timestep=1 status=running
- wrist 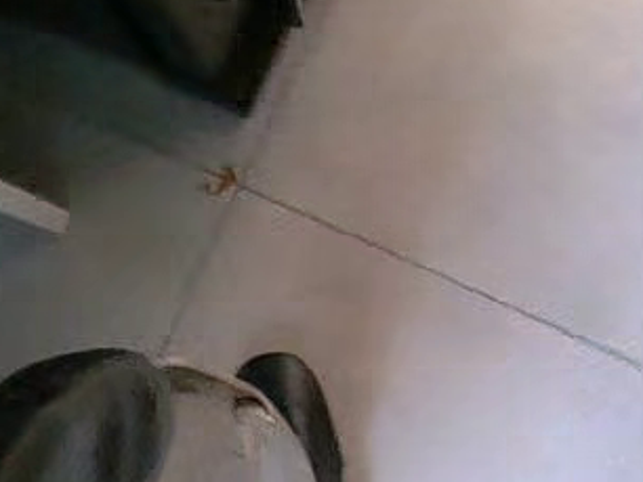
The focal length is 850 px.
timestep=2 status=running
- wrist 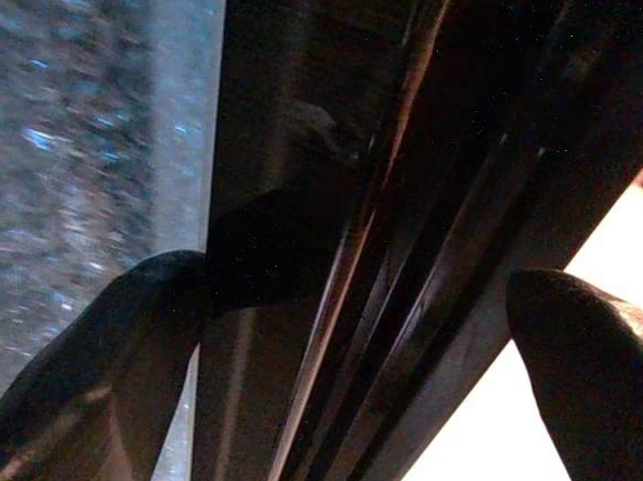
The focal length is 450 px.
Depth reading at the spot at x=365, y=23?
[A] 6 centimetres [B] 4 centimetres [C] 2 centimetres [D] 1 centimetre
[A] 6 centimetres
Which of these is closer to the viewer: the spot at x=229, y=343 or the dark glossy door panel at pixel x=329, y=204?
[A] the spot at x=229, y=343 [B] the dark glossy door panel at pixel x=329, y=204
[B] the dark glossy door panel at pixel x=329, y=204
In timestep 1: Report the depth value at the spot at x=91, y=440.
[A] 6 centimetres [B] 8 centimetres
[B] 8 centimetres
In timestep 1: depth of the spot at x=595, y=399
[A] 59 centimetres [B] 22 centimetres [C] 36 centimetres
[A] 59 centimetres
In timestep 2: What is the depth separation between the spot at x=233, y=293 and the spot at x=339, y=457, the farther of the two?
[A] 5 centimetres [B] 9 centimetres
[A] 5 centimetres
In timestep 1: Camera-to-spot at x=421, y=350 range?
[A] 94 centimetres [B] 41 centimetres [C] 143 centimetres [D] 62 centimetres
[D] 62 centimetres
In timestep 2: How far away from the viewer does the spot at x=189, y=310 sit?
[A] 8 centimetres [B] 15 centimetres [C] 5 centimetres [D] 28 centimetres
[A] 8 centimetres
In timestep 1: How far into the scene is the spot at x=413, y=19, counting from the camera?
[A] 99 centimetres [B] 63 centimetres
[B] 63 centimetres
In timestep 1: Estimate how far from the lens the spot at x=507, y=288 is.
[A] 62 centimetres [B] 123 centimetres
[A] 62 centimetres
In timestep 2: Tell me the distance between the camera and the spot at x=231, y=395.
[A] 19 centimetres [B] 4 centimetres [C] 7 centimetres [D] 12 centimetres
[D] 12 centimetres
